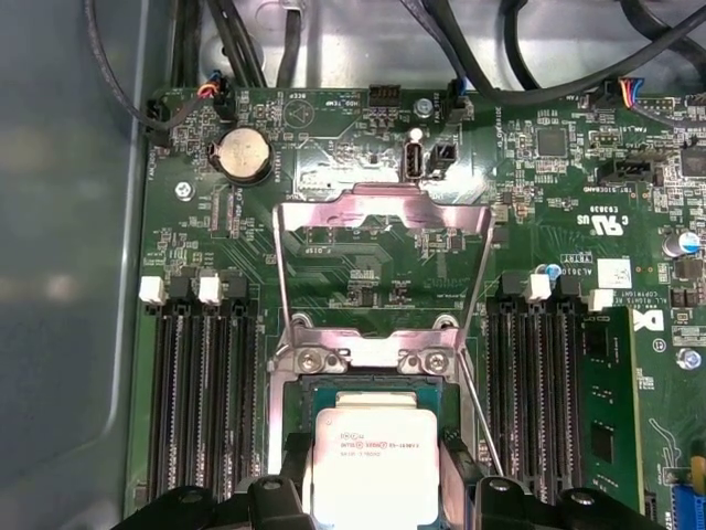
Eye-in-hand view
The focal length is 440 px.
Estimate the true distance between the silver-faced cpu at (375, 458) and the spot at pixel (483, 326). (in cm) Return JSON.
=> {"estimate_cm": 6.2}
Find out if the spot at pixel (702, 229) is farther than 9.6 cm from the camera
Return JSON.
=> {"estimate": true}
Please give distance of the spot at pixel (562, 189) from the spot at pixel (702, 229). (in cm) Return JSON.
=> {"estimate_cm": 5.8}
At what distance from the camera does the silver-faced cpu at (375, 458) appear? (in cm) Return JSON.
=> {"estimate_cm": 15.1}
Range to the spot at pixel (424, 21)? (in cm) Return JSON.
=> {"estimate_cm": 12.8}
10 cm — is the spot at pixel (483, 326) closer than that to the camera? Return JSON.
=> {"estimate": false}
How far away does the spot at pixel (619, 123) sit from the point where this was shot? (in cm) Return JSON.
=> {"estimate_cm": 17.7}
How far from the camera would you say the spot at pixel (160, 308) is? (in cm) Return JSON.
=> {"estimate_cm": 15.6}
